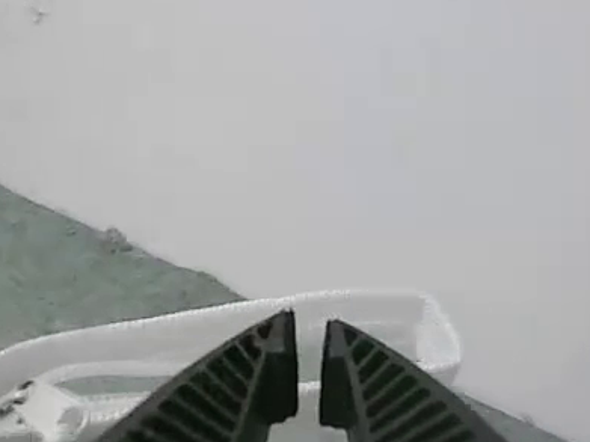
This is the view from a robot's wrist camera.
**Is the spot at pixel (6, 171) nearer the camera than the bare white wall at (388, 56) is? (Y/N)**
N

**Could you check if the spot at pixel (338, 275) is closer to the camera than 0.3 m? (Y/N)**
N

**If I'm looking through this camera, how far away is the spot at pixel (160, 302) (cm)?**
55.1 cm

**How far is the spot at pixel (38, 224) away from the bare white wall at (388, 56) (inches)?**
13.9 in

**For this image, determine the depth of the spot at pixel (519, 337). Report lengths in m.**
0.485 m

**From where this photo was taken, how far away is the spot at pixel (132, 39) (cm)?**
60.2 cm

